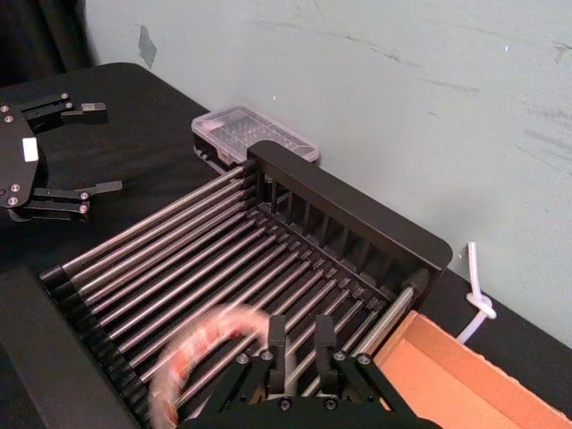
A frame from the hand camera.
Query: Give me the direct distance from the point at (159, 179) to the point at (80, 121).
(a) 0.16 metres
(b) 0.26 metres
Result: a
Query: Between the point at (45, 249) and the point at (48, 72), what's the distance?
(a) 0.58 metres
(b) 0.39 metres
Result: a
Query: Guess how far the point at (45, 249) is from the lens.
(a) 3.45 metres
(b) 0.36 metres
(c) 1.62 metres
(d) 0.76 metres
Result: b
Query: Which one is more in the foreground, the point at (48, 72) or the point at (159, 179)?
(a) the point at (159, 179)
(b) the point at (48, 72)
Result: a
Query: Which one is closer up, the point at (156, 84) or the point at (448, 403)?
(a) the point at (448, 403)
(b) the point at (156, 84)
Result: a
Query: Report the point-to-point distance between the point at (156, 84) and the point at (448, 403).
(a) 0.66 metres
(b) 1.39 metres
Result: a
